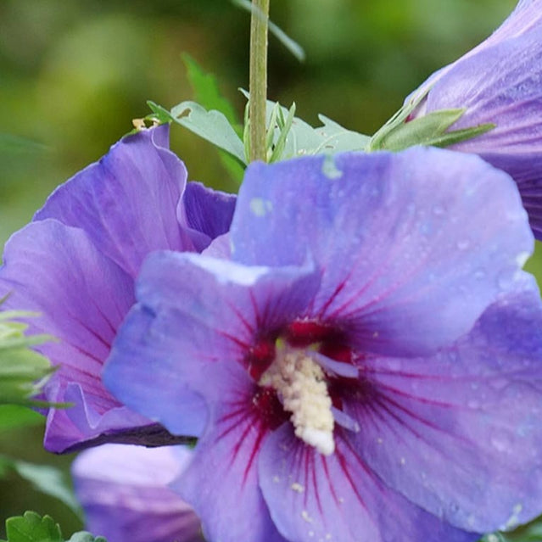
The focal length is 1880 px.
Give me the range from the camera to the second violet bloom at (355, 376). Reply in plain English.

Looking through the camera, the second violet bloom at (355, 376) is about 348 millimeters away.

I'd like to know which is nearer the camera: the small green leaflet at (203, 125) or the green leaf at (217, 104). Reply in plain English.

Comparing how far the small green leaflet at (203, 125) and the green leaf at (217, 104) are from the camera, the nearer is the small green leaflet.

